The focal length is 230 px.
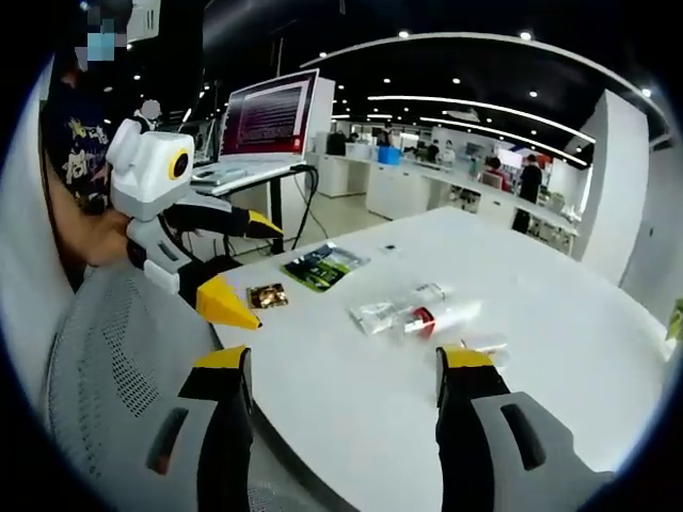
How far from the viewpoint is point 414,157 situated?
5.087 m

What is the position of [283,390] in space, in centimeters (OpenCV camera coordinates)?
(-6.8, 15.7, 21.3)

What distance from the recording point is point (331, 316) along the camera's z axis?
33.2 cm

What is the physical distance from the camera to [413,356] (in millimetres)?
270

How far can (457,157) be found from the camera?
4.815 metres

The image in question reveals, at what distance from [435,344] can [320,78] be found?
5.147 metres

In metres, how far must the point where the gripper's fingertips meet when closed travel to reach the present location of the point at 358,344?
0.175

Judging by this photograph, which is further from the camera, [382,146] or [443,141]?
[443,141]

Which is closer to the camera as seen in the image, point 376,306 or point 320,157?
point 376,306

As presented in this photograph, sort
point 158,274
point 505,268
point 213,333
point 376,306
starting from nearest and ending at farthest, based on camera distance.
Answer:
point 158,274, point 213,333, point 376,306, point 505,268

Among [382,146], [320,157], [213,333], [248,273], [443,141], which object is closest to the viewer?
[213,333]

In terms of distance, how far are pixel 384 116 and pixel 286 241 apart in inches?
189.97

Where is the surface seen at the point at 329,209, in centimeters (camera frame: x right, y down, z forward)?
(-20.9, -61.4, 323.8)

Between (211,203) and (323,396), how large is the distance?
243mm

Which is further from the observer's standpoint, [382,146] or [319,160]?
[319,160]

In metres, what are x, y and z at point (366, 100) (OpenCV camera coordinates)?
(0.604, -3.983, 4.968)

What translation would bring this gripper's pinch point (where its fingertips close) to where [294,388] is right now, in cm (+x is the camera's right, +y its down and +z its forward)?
(-6.7, 10.0, 9.0)

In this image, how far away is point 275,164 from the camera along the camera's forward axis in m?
0.439

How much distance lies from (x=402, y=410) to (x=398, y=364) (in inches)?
2.66

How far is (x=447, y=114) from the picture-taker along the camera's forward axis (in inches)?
184.92

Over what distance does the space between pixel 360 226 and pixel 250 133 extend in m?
2.283

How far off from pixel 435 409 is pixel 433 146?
575.0 centimetres

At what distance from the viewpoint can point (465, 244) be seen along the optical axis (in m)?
0.634

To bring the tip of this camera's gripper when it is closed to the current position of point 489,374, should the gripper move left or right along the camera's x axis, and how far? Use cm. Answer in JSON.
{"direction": "right", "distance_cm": 4.8}

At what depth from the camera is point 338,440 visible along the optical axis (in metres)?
0.166

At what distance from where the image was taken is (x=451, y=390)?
66 mm

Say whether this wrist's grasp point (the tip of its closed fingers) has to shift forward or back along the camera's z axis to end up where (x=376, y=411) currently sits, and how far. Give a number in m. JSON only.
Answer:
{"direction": "forward", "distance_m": 0.071}
